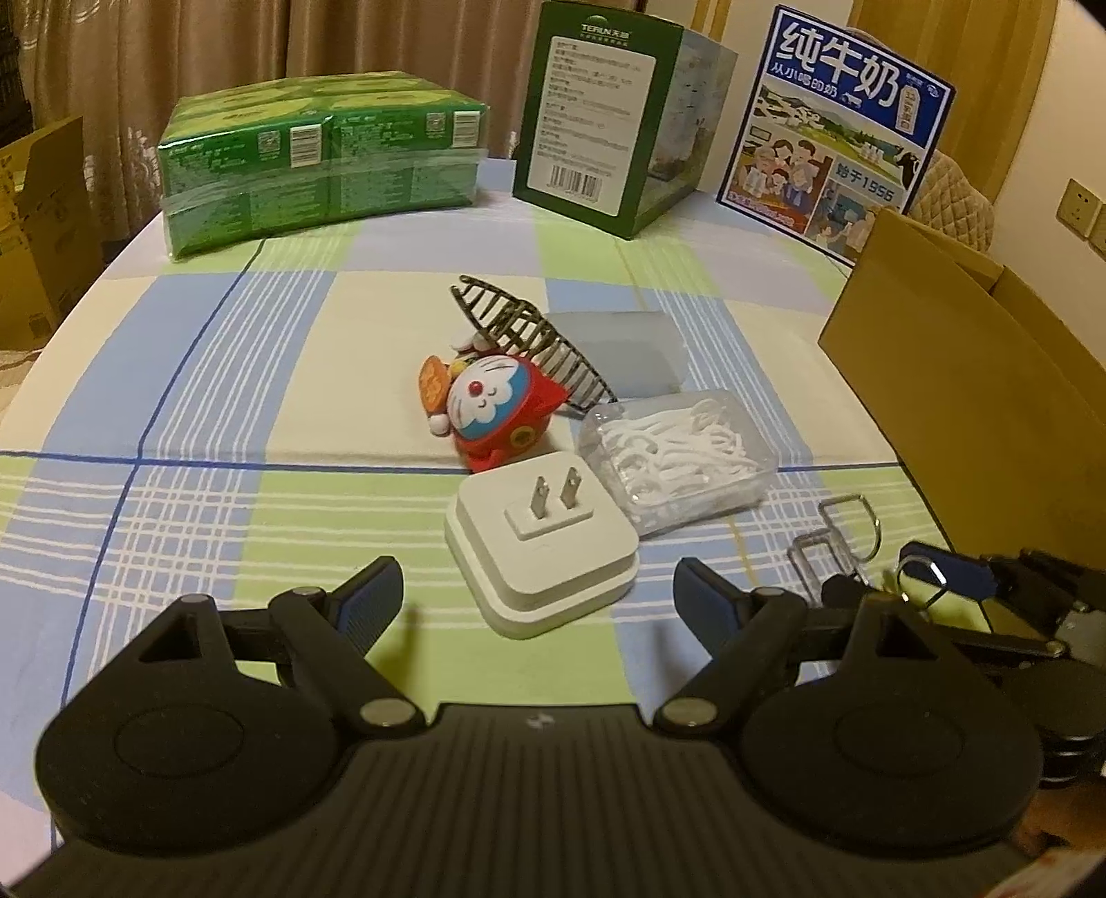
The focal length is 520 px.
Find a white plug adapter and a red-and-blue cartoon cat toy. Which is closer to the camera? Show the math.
White plug adapter: pixel (543, 550), depth ≈ 17.3 cm
Red-and-blue cartoon cat toy: pixel (491, 408), depth ≈ 20.1 cm
Depths: 17.3 < 20.1
Closer to the camera: white plug adapter
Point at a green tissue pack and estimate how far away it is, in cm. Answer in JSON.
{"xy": [319, 166], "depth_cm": 31.4}
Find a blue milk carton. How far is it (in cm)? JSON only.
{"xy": [837, 132], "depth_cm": 43.1}
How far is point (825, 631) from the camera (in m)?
0.085
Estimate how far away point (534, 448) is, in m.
0.238
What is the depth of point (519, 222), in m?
0.410
